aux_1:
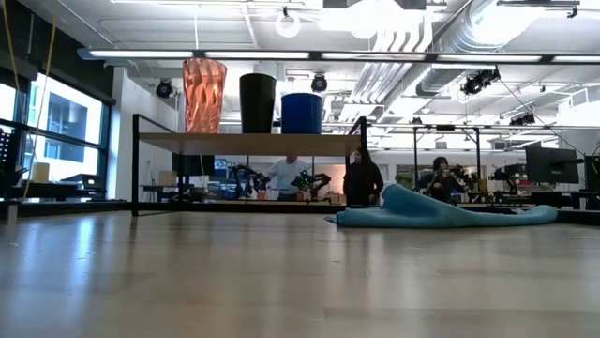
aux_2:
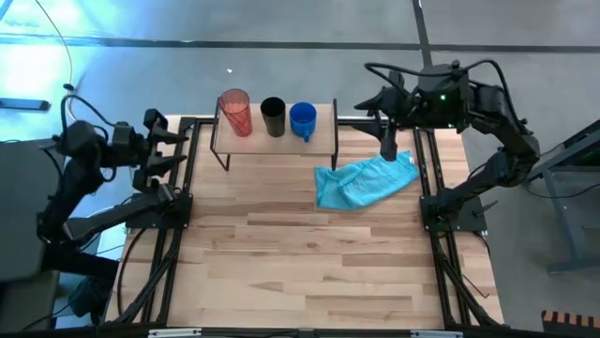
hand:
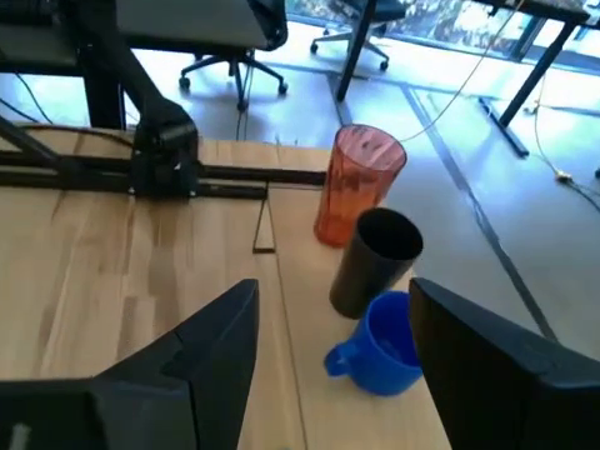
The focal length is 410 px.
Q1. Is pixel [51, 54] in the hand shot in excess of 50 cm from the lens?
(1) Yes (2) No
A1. 1

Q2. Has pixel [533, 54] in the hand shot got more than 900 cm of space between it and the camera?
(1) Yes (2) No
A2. 2

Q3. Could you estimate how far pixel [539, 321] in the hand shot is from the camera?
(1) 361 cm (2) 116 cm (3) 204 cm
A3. 3

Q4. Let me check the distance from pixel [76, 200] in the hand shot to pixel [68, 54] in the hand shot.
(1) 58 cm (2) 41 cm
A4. 2

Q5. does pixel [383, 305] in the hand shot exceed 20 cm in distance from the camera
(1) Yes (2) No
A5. 1

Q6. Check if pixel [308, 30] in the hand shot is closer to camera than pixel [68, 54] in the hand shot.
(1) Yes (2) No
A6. 2

